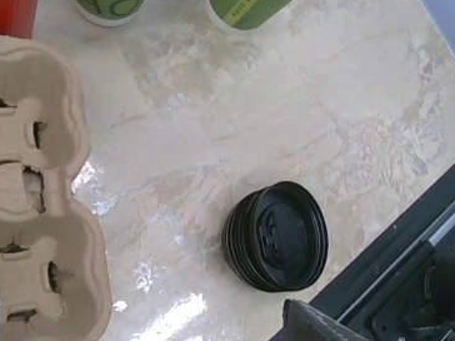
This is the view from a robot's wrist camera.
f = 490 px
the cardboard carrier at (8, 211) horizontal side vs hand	Left.
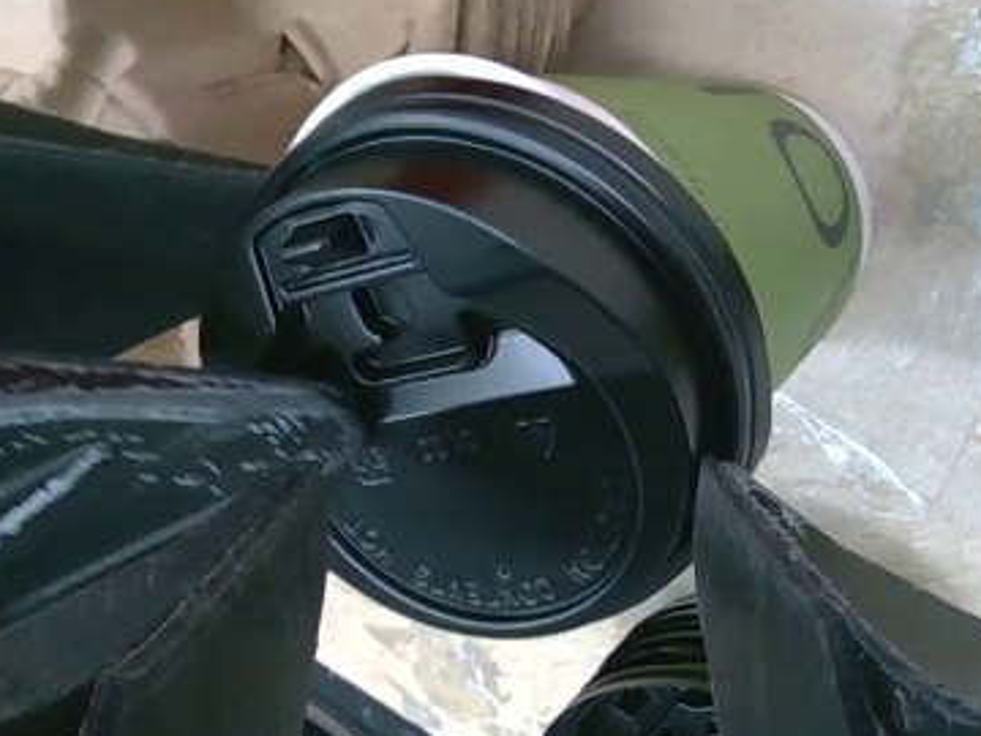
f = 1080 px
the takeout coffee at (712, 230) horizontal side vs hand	Right.
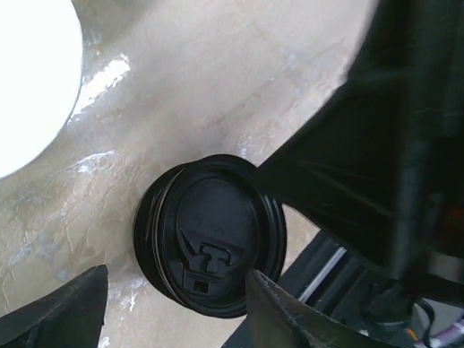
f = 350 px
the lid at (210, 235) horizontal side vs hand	Right.
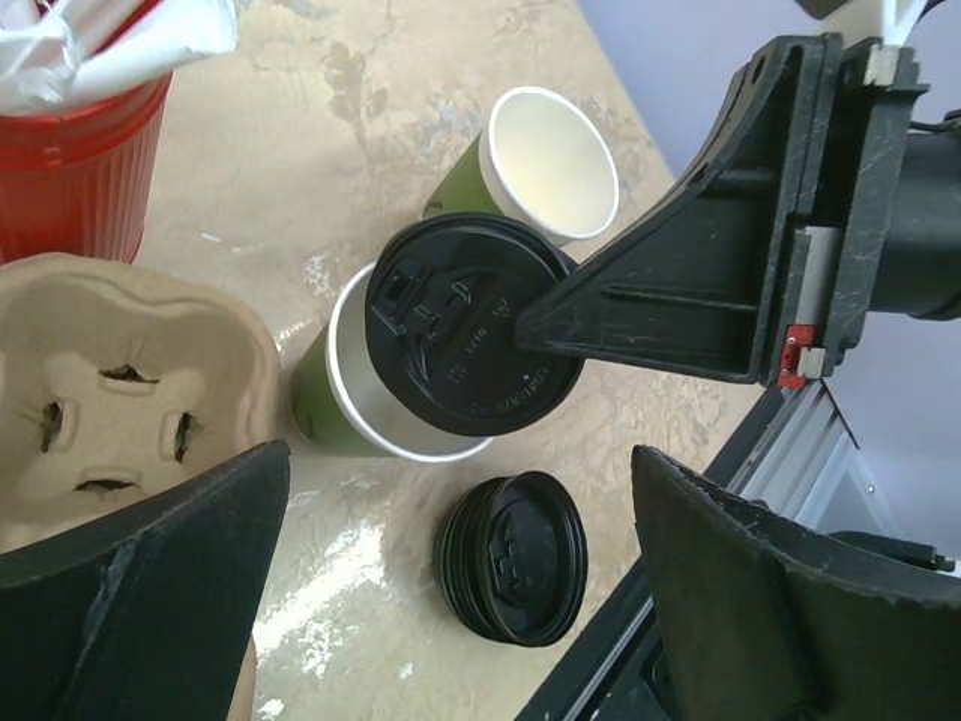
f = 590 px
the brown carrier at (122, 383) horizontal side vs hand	Left.
